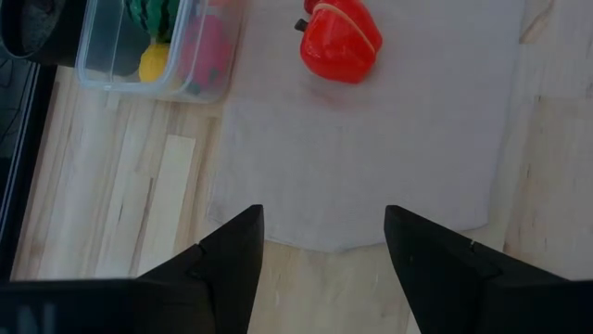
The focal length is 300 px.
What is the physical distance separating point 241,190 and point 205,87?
9.9cm

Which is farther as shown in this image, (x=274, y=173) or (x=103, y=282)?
(x=274, y=173)

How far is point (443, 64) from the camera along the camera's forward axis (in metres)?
0.221

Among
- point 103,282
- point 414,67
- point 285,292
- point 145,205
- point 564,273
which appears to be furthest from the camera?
point 145,205

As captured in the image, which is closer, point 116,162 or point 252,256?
point 252,256

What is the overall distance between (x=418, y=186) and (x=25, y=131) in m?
0.523

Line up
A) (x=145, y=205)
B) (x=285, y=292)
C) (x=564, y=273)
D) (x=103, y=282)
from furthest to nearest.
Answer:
(x=145, y=205)
(x=285, y=292)
(x=564, y=273)
(x=103, y=282)

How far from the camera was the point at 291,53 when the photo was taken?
0.899ft

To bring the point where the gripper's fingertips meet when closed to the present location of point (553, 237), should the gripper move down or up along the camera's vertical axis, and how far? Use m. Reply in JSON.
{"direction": "down", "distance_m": 0.024}

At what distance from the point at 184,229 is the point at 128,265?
0.094 m

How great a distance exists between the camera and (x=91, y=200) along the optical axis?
377 mm

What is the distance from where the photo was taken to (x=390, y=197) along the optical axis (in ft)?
0.744

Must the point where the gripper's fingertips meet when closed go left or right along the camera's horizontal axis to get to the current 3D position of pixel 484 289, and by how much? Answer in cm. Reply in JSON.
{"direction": "right", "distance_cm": 2.6}

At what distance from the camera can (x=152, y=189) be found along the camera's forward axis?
0.335 metres

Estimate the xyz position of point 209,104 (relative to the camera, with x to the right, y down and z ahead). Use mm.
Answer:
(-92, -67, 311)

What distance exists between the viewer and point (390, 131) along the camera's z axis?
23.2cm

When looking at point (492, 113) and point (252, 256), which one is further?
point (492, 113)

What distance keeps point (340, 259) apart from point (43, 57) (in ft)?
1.107

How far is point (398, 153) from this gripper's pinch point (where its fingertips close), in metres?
0.139

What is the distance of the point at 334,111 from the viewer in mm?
252

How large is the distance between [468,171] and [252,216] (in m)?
0.175

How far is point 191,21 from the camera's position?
23.1 centimetres

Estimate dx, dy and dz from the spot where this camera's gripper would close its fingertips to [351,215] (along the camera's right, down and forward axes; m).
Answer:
(0.032, 0.018, 0.128)

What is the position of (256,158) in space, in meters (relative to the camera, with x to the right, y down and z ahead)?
(-0.040, -0.010, 0.279)

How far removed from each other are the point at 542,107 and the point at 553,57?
34 mm

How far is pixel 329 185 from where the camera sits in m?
0.247

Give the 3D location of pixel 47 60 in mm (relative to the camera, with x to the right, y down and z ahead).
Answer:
(-250, -108, 295)
